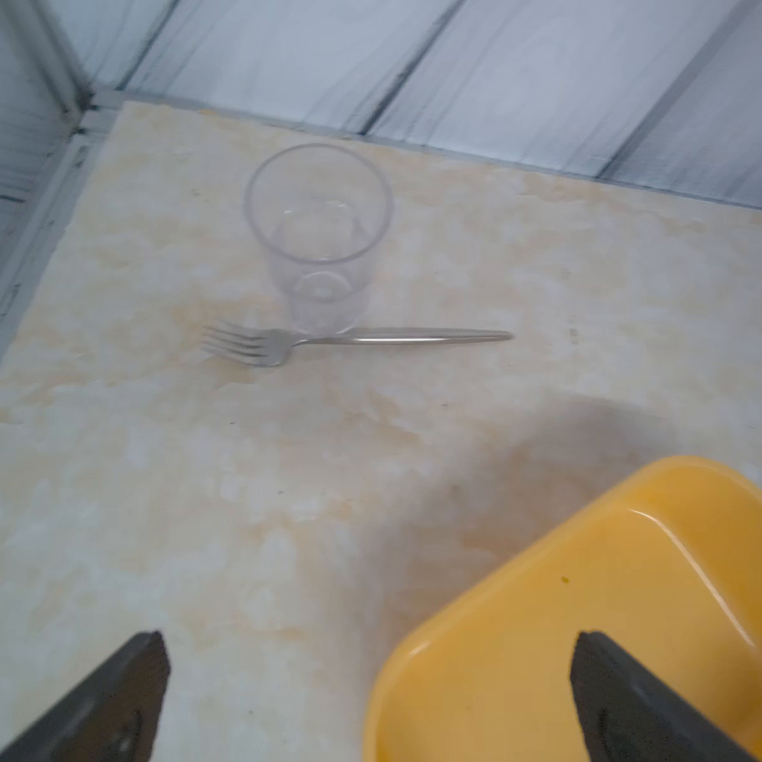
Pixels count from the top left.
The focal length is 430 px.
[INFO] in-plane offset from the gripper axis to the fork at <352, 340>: 0.1 cm to the right, 2.1 cm down
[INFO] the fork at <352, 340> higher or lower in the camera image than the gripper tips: higher
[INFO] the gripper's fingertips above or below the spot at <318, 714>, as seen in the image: above
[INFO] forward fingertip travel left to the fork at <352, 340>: 23.9 cm
